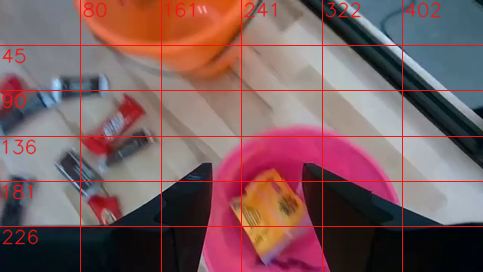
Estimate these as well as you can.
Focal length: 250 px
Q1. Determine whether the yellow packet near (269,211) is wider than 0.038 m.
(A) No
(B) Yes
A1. B

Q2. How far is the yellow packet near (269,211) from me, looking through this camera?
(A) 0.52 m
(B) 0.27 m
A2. B

